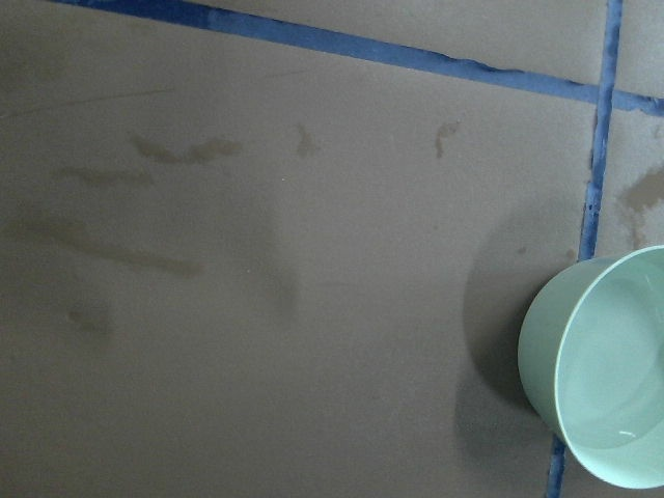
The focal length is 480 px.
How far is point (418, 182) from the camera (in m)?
0.239
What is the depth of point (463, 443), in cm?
25.8
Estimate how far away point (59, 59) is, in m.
0.196
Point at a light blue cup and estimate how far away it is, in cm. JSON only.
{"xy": [591, 341], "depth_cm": 26.5}
